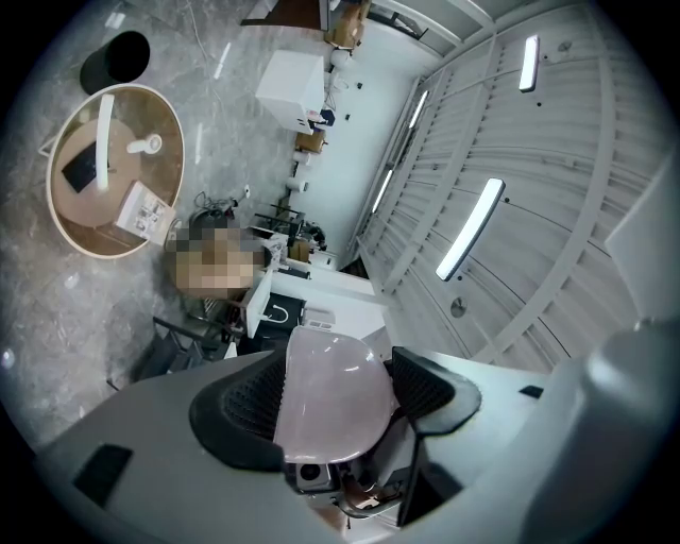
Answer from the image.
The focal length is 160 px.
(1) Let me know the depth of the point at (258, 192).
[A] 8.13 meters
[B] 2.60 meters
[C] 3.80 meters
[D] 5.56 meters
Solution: B
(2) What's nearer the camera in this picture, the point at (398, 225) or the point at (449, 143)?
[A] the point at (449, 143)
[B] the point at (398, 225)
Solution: A
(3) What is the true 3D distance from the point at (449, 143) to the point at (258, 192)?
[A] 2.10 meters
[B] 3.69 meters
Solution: B
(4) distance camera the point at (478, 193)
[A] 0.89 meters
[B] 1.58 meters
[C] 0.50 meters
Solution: B
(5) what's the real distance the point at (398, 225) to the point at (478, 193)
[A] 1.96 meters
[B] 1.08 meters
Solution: A
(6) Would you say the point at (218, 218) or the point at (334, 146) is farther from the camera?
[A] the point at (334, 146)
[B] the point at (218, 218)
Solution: A
